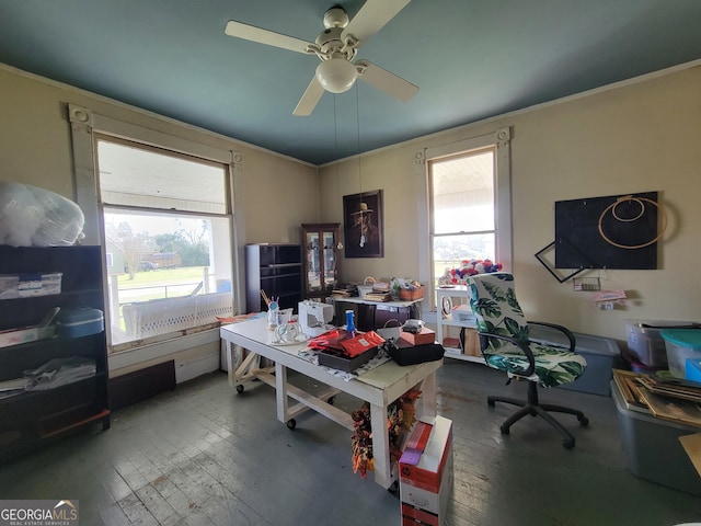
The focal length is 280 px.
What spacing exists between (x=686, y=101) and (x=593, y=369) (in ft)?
7.79

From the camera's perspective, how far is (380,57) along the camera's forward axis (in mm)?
2117

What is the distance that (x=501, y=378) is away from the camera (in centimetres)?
295

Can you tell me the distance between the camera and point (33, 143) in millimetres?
2229

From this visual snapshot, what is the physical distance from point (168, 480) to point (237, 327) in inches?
44.1

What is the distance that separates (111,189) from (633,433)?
172 inches

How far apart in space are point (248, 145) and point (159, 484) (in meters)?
3.52

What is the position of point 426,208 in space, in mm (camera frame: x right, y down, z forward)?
(982, -699, 3637)

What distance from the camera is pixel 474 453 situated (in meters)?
1.89

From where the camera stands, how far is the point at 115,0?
1.56 m

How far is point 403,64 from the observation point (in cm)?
219

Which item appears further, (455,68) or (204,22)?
(455,68)

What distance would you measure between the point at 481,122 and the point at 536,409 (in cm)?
293

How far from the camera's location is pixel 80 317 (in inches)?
85.6

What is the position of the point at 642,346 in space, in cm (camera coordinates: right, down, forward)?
(249, 72, 241)

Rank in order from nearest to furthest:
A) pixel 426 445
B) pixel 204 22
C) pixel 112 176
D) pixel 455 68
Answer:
pixel 426 445
pixel 204 22
pixel 455 68
pixel 112 176

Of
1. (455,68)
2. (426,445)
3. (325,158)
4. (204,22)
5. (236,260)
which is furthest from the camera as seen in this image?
(325,158)

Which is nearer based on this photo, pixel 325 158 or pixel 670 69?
pixel 670 69

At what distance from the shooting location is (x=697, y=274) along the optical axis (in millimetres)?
2365

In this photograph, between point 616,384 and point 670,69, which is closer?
point 616,384

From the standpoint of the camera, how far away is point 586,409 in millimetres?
2334

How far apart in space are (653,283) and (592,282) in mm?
418

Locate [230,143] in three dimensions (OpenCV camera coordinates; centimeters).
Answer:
(-150, -150, 354)
